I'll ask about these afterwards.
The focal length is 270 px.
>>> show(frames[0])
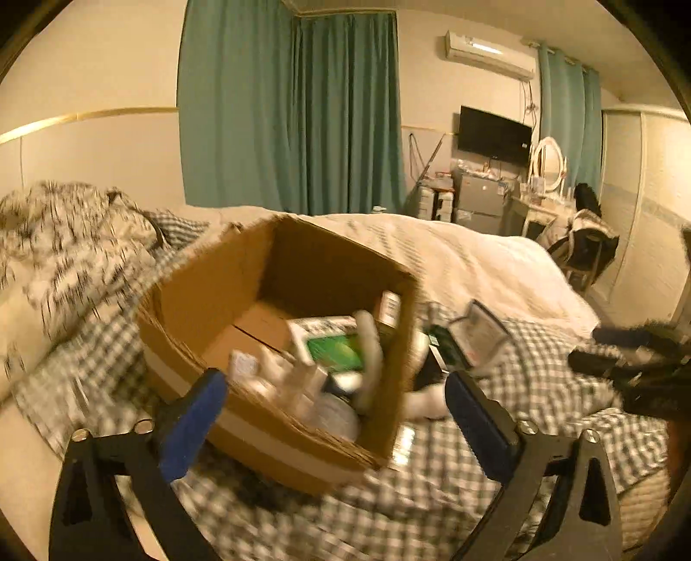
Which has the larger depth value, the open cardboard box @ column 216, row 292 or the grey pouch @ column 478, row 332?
grey pouch

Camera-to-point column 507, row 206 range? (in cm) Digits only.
196.3

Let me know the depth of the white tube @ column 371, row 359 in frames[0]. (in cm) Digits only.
26.6

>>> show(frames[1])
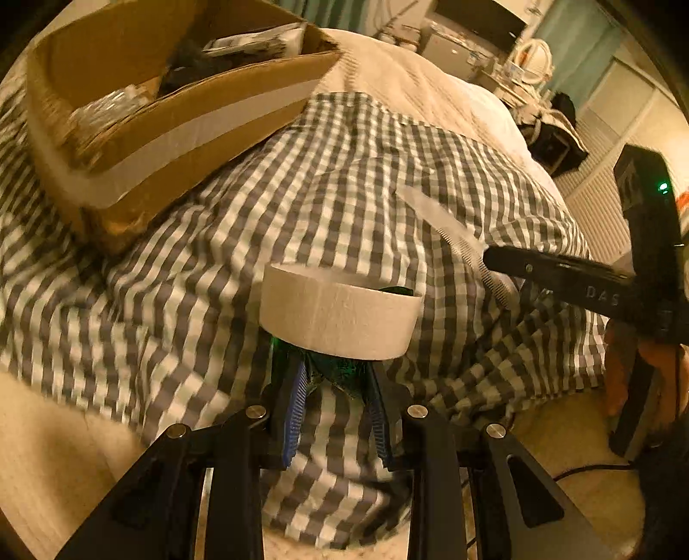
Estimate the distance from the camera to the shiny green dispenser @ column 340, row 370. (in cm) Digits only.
11.8

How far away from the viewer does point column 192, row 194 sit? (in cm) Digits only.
21.4

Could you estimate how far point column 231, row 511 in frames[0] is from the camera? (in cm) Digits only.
15.7

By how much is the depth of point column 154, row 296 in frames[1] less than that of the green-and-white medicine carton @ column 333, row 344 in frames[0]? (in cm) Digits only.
14.8

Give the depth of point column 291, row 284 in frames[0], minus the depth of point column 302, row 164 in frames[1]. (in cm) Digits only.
16.5

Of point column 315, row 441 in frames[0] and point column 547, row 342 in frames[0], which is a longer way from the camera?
point column 547, row 342 in frames[0]

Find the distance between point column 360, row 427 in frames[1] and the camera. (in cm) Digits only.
15.9

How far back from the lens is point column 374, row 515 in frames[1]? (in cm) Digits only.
11.5

